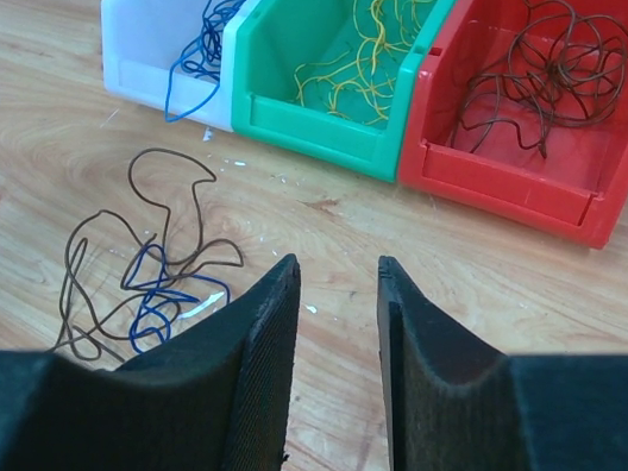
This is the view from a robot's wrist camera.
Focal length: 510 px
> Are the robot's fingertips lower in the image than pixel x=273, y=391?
No.
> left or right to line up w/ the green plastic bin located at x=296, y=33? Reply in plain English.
Left, judging by the image.
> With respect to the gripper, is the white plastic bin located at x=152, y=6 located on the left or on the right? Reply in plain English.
Easy: left.
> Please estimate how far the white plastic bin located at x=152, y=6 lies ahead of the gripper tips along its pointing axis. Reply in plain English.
Looks like 11.3in.
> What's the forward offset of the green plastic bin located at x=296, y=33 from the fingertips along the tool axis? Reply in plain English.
The green plastic bin located at x=296, y=33: 9.6in.
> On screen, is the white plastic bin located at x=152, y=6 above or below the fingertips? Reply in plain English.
In the 2D image, the white plastic bin located at x=152, y=6 is above the fingertips.
